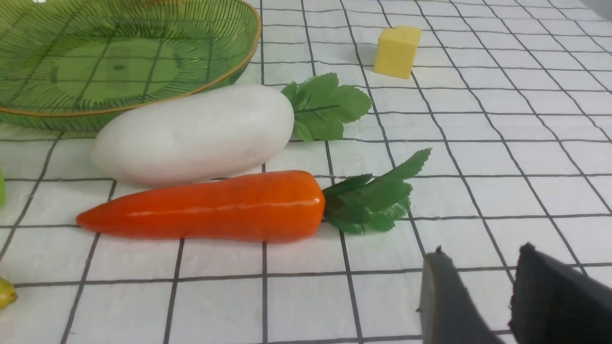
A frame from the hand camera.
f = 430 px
How far does the radish located at 196,133 lie from the point of view of this shot?
A. 119.3 centimetres
B. 56.6 centimetres
C. 26.9 centimetres

C

Estimate depth: the spot at 326,191.
A. 26.8 centimetres
B. 44.2 centimetres

A

If you measured straight from the spot at 478,71 to the radish located at 196,133 with a ruler, what would you get?
A. 30.2 centimetres
B. 72.7 centimetres
C. 46.9 centimetres

A

How far from the camera would you say the spot at 512,267 is?
A. 47.0 centimetres
B. 26.8 centimetres
C. 82.4 centimetres

B

Of the two, the spot at 287,330 and the spot at 96,18, which is closest to the camera?
A. the spot at 96,18
B. the spot at 287,330

B

am i right that the spot at 452,129 is further from camera than the spot at 478,71
A. Yes
B. No

B

Estimate the camera's range to the spot at 471,133.
A. 8.1 centimetres
B. 36.3 centimetres
C. 77.0 centimetres
D. 17.2 centimetres

B

